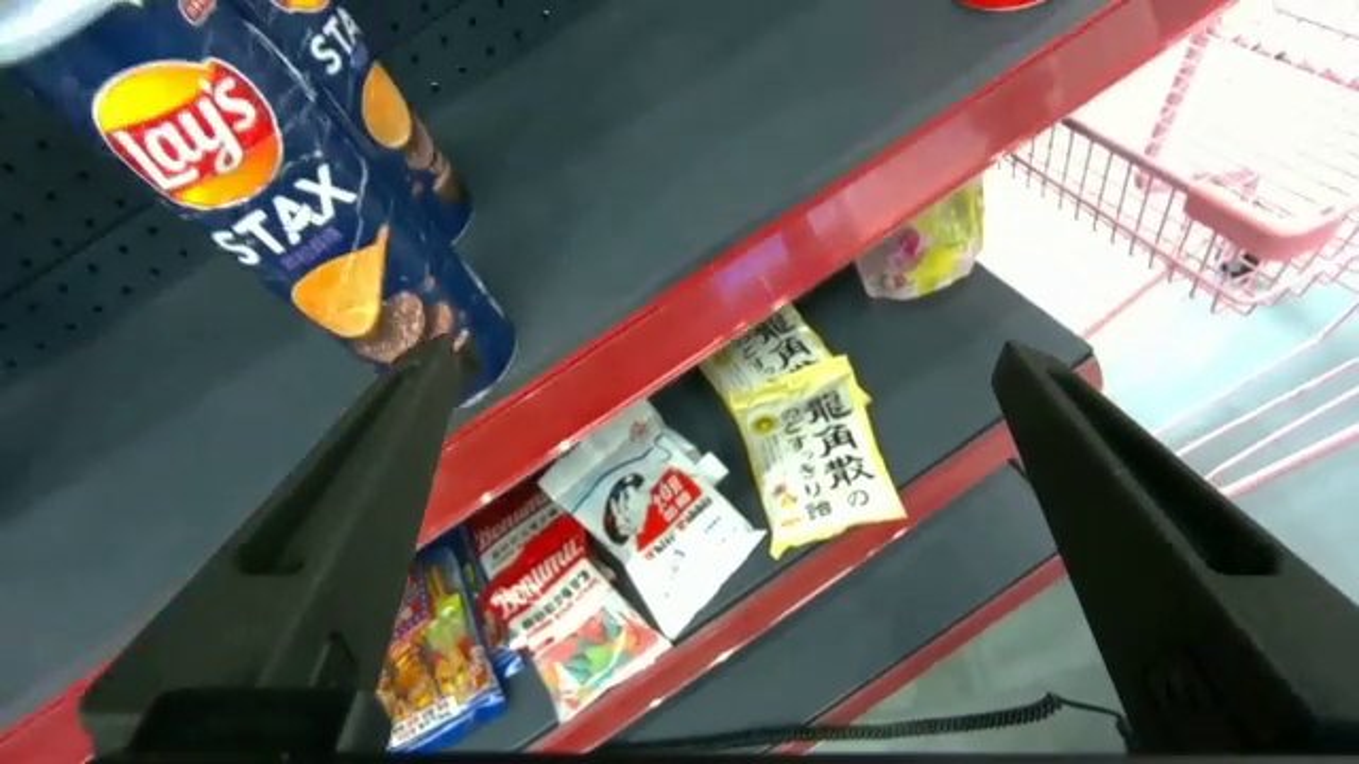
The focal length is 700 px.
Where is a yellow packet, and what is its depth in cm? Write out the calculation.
Position in the image: (829, 489)
Endpoints: (755, 472), (873, 436)
Apparent span = √((873 − 755)² + (472 − 436)²) = 123 px
Actual span ≈ 12.2 cm
Distance from the camera = focal length × actual span / apparent span = 700 × 12.2 / 123 = 69.4 cm
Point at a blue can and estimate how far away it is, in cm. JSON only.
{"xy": [173, 77], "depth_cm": 20.7}
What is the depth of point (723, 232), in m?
0.35
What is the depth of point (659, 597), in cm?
68.5
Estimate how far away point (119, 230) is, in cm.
49.0
